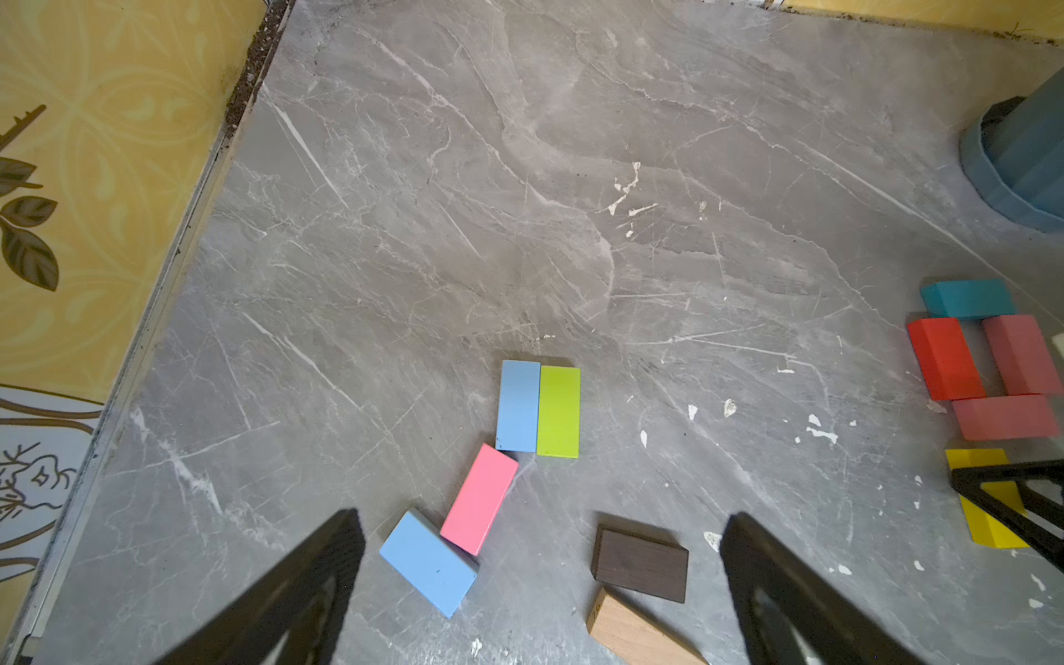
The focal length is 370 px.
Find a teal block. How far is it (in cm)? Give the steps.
Location: (966, 297)
Opposite edges: (968, 279), (969, 320)
Size in the image = sqrt((969 - 968)^2 + (320 - 279)^2) = 41 px
Real size: about 3.3 cm
Distance from the camera = focal length * real size / size in the image = 370 * 3.3 / 41 = 29.8 cm
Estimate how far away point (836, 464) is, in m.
0.28
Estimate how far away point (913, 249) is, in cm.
33.7
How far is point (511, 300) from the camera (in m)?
0.31
